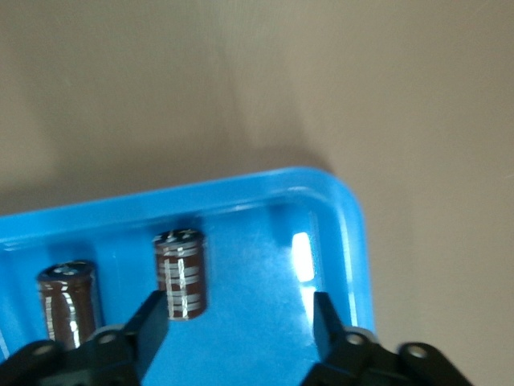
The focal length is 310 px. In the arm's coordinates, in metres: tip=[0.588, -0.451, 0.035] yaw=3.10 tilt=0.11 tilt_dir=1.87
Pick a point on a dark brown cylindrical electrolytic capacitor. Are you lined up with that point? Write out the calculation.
Dark brown cylindrical electrolytic capacitor: at (179, 248)
Spot straight below the gripper: (241, 280)
Offset right in the picture: about -0.030 m
Offset up in the picture: about 0.035 m
Picture right, in the arm's axes = (cos(yaw), sin(yaw)) = (cos(3.10), sin(3.10)) = (-0.999, 0.042)
Picture up, in the arm's axes = (-sin(yaw), cos(yaw)) = (-0.042, -0.999)
Move = offset right * picture right + offset up * picture up = -0.030 * (-0.999, 0.042) + 0.035 * (-0.042, -0.999) = (0.029, -0.036) m
Goal = tip + move = (0.588, -0.451) + (0.029, -0.036) = (0.617, -0.487) m
Length of the move = sqrt(0.029^2 + (-0.036)^2) = 0.046 m
Lined up (within 0.02 m)? 0.046 >= 0.02, so no
